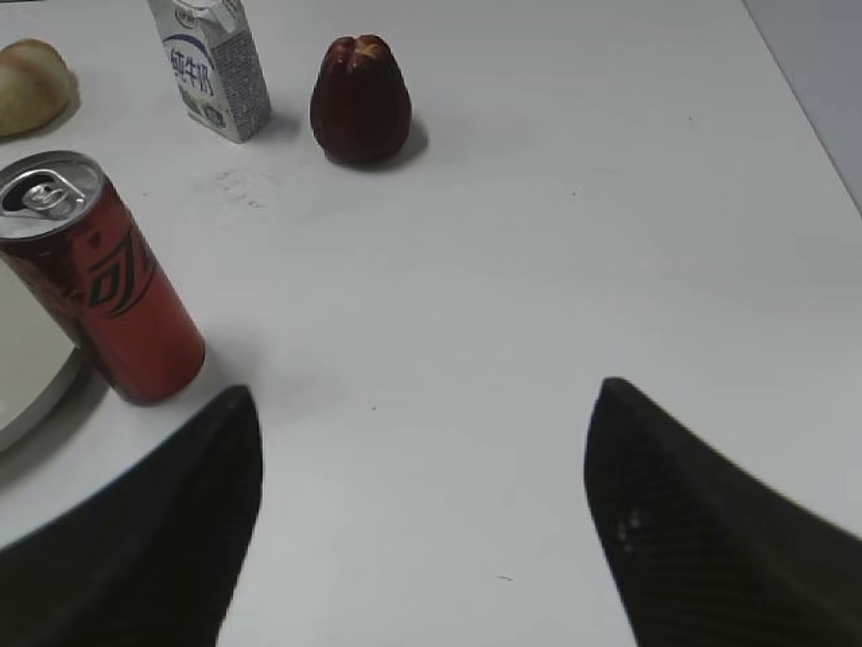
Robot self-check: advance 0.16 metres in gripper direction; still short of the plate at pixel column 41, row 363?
Yes.
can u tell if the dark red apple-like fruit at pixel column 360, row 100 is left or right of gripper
Left, judging by the image.
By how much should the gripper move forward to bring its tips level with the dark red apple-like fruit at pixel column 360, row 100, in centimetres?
35.8 centimetres or so.
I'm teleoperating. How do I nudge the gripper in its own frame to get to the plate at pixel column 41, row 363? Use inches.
Move 8.6 inches left, 4.7 inches down and 9.5 inches forward.
